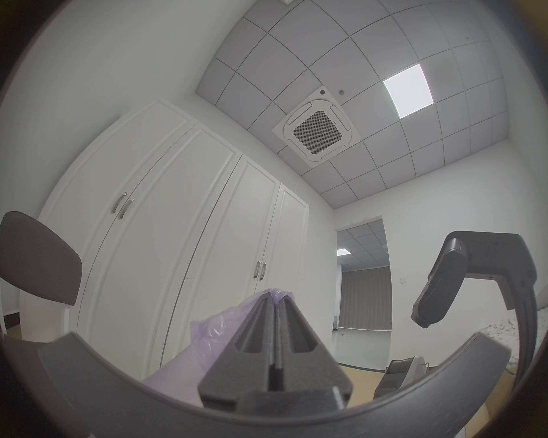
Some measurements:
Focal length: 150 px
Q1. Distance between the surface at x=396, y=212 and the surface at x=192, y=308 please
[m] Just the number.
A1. 2.90

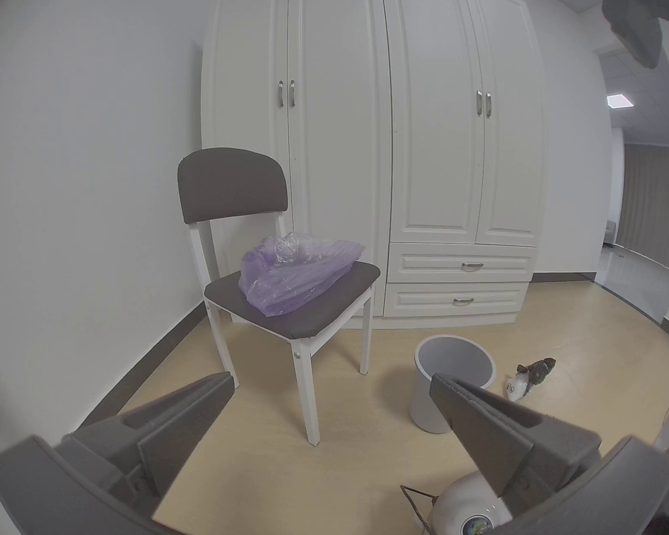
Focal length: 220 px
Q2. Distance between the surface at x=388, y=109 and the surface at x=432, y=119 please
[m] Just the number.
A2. 0.18

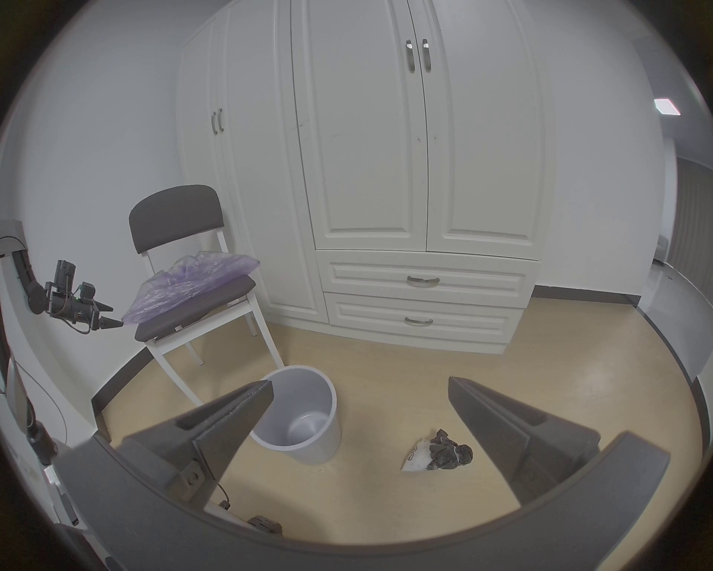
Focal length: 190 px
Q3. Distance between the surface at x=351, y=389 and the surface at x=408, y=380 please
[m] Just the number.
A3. 0.22

